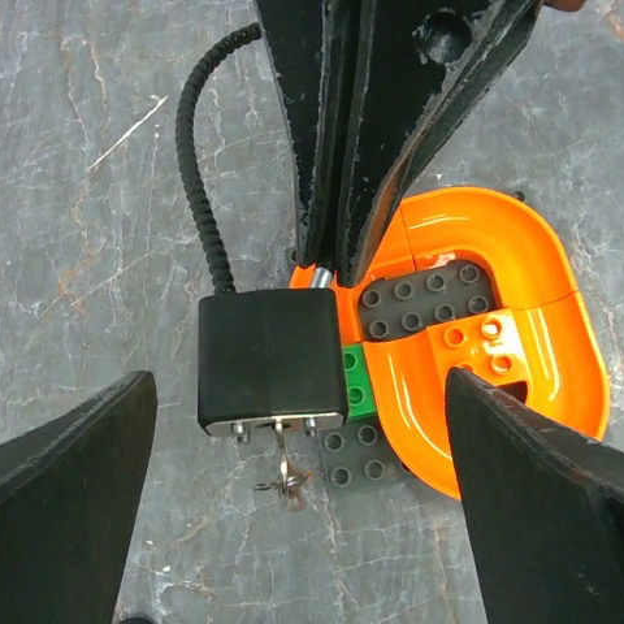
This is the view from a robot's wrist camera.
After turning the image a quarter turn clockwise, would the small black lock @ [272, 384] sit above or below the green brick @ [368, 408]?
Above.
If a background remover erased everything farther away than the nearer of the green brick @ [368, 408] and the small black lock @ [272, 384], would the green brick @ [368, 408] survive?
No.
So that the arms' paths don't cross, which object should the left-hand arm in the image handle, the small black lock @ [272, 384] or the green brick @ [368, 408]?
The small black lock.
